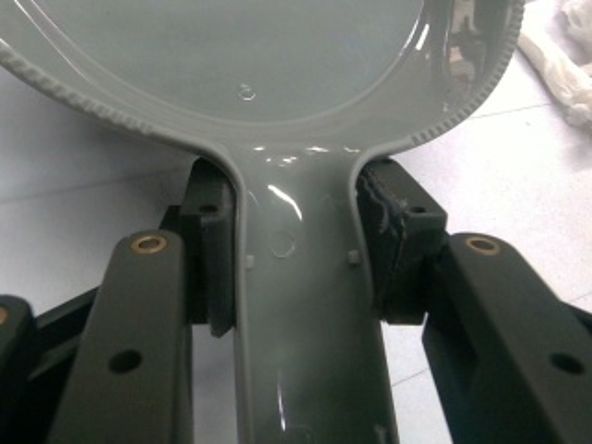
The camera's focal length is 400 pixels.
the surface at (369, 356) depth beyond the surface at (34, 354) - 25 millimetres
closest between the surface at (36, 348) and the surface at (493, 61) - The surface at (36, 348)
the surface at (548, 204) distance from viewpoint - 192 millimetres
the surface at (581, 106) camera distance - 212 millimetres
real distance the surface at (535, 36) to the surface at (581, 106) - 46 millimetres
